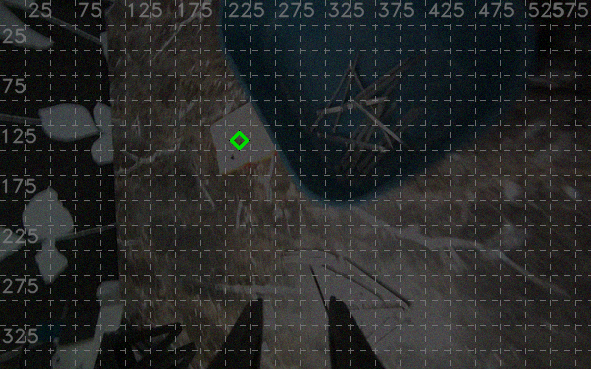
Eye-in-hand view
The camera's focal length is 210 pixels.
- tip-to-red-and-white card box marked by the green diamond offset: left 72 millimeters, up 19 millimeters, forward 211 millimeters
